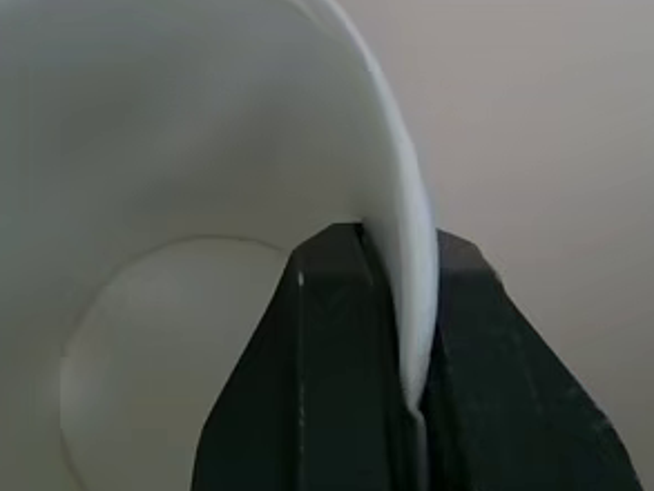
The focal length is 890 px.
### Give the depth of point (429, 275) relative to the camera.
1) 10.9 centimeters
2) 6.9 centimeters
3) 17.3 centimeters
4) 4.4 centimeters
2

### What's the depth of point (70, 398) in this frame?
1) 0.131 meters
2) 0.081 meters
1

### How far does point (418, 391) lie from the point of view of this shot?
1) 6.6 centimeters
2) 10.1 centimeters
1

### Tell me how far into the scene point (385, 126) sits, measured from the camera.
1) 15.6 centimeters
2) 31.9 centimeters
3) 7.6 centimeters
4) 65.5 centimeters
3

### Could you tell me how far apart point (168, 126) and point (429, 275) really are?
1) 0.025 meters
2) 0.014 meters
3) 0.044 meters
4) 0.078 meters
3

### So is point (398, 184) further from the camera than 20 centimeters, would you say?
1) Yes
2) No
2

